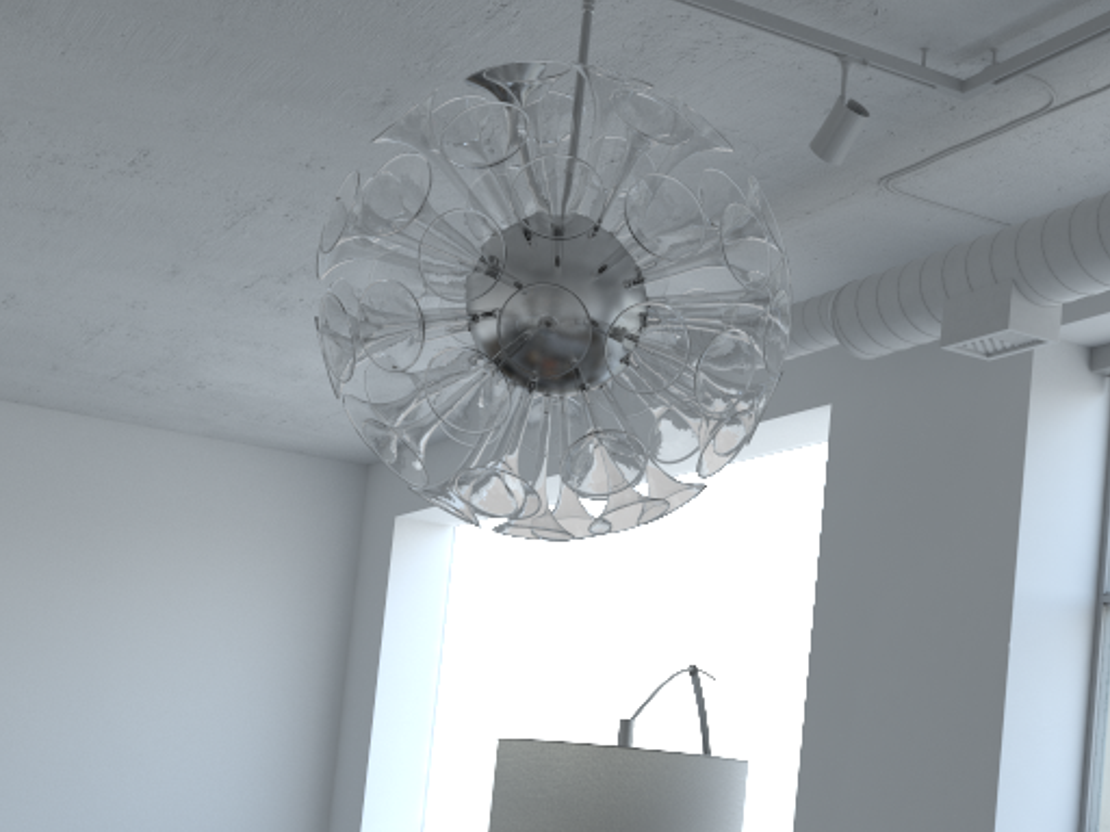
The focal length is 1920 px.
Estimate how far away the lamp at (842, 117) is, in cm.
444.9
